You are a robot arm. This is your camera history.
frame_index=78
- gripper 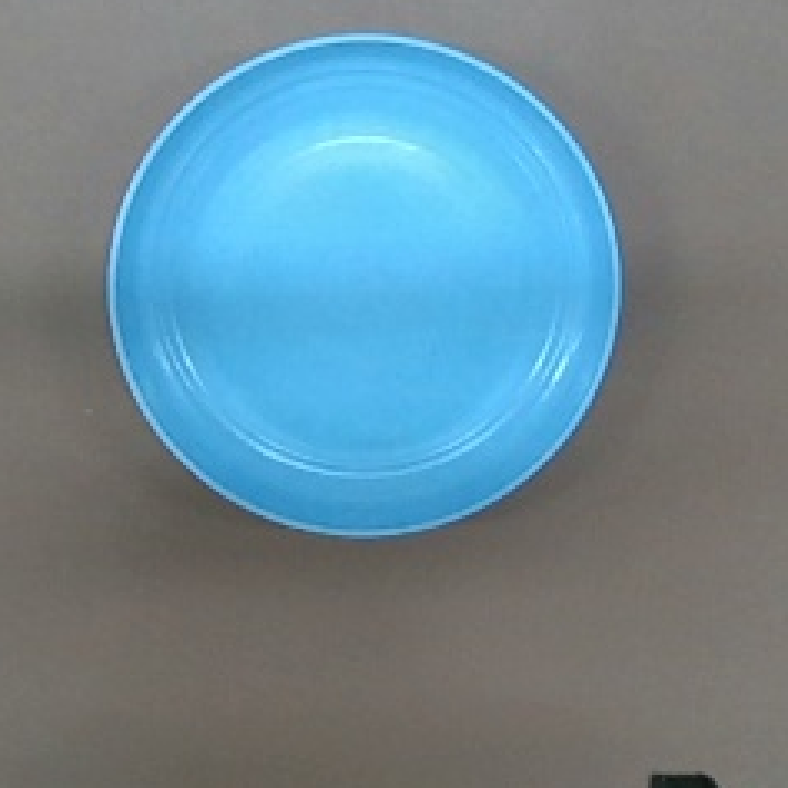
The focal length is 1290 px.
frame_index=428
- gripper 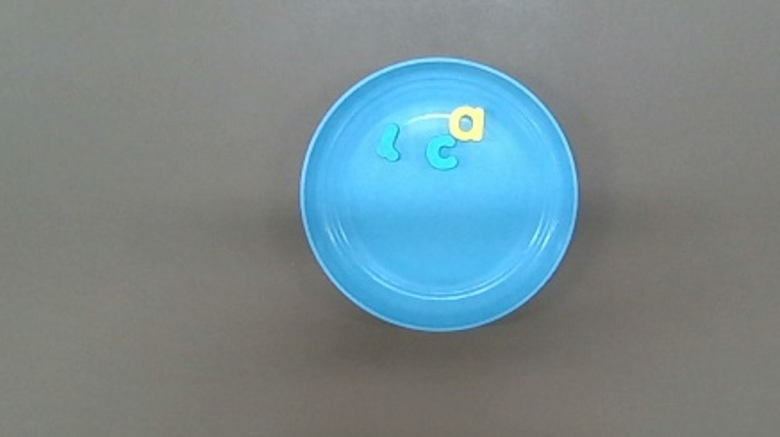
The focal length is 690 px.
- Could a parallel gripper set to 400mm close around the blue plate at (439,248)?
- yes
